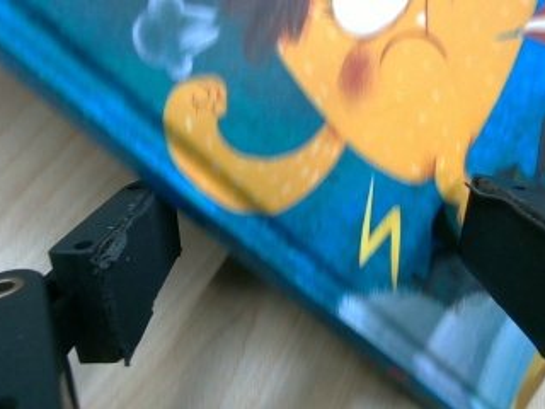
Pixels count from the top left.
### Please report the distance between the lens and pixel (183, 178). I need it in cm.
Somewhere near 8.8 centimeters.

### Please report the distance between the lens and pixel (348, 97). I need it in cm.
Somewhere near 9.2 centimeters.

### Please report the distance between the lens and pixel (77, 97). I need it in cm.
Somewhere near 8.4 centimeters.

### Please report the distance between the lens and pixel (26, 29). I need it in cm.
Somewhere near 8.3 centimeters.

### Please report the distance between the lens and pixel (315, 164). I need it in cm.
Somewhere near 9.2 centimeters.

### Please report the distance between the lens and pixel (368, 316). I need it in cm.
Somewhere near 9.8 centimeters.

